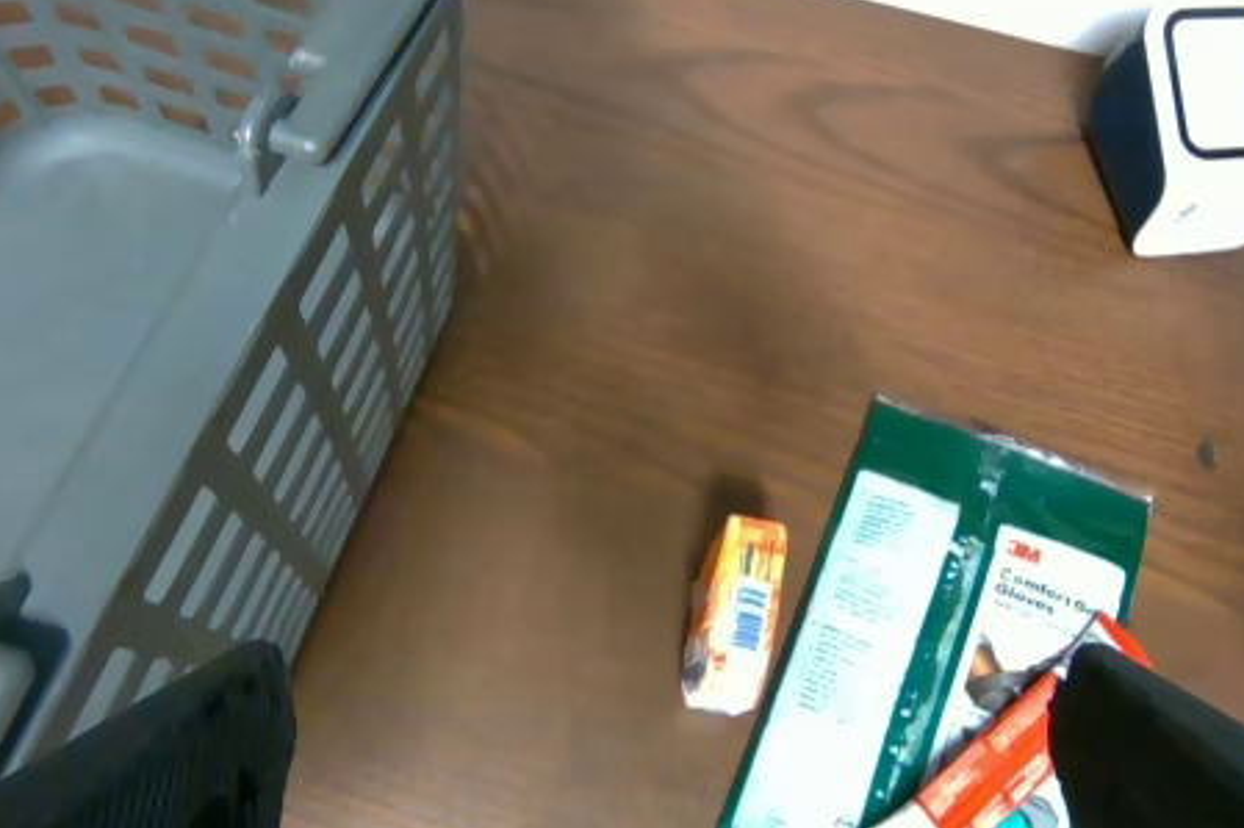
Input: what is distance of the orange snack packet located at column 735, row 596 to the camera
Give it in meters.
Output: 0.363 meters
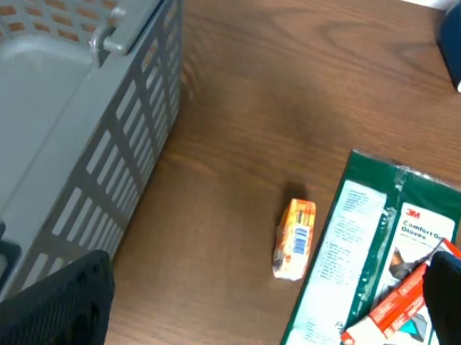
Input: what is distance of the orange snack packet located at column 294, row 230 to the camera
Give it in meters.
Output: 0.363 meters
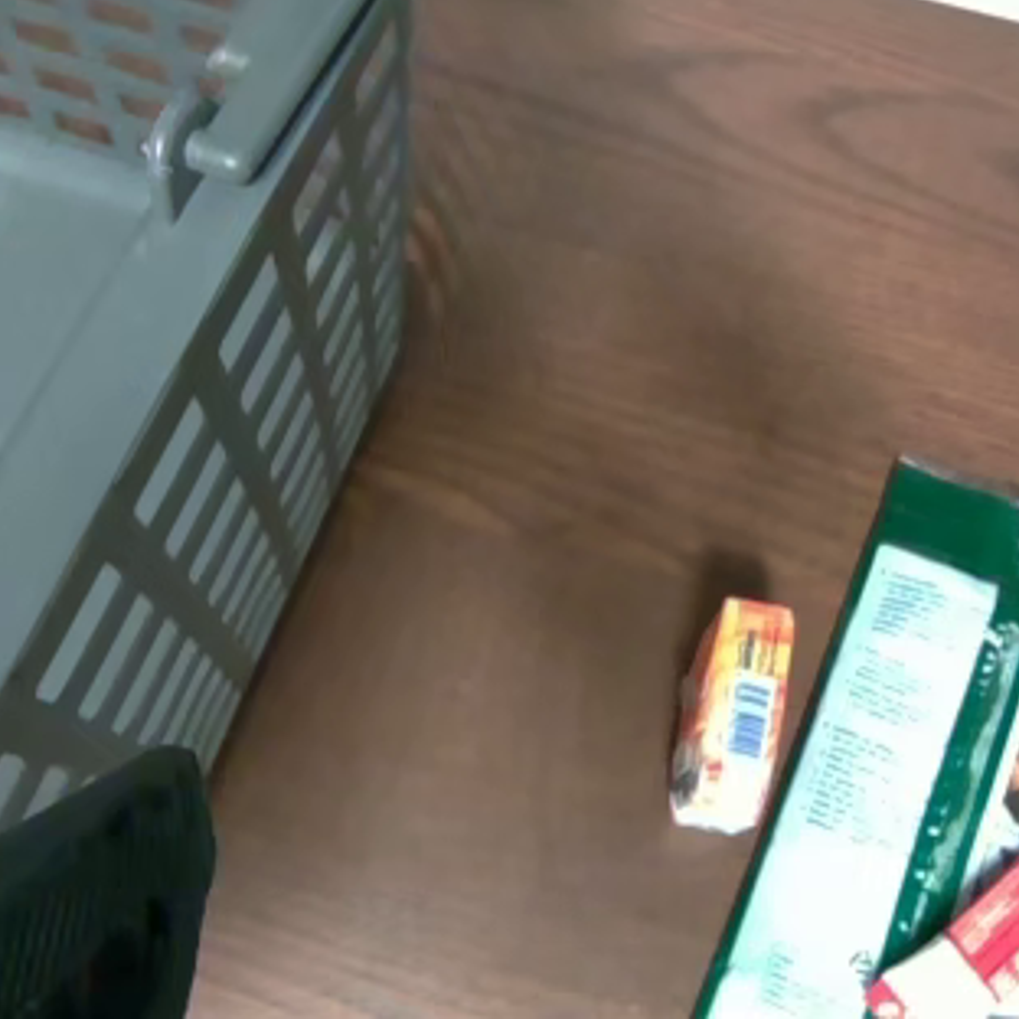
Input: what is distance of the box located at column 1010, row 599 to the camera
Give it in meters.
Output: 0.424 meters
